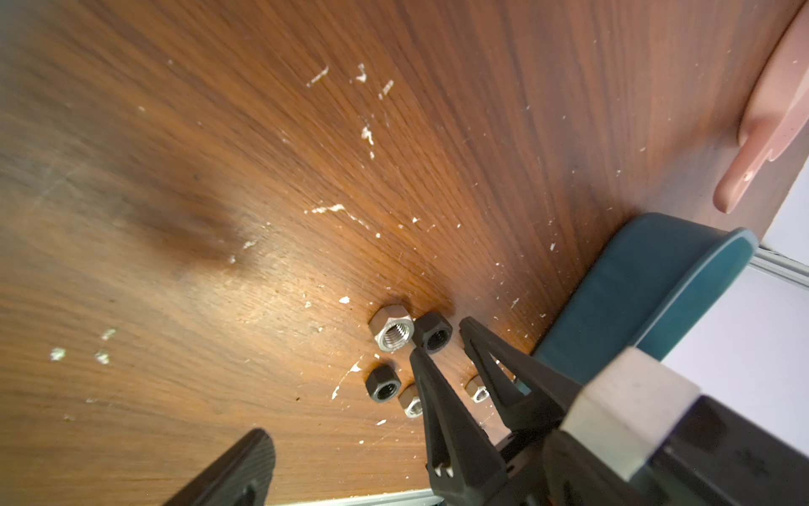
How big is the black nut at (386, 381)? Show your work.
Physical size ≈ 2.1 cm
Edge pixels: (368, 392), (397, 376)
Size in the image = √((397 - 368)² + (392 - 376)²) = 33 px
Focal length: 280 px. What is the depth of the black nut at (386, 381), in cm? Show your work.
Depth = focal length · physical size / size in the image = 280 · 2.1 / 33 = 17.8 cm
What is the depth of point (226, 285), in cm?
11.7
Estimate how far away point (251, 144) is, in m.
0.097
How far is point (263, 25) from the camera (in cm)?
8.4
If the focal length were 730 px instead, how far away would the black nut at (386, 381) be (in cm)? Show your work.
Depth = focal length · physical size / size in the image = 730 · 2.1 / 33 = 46.5 cm
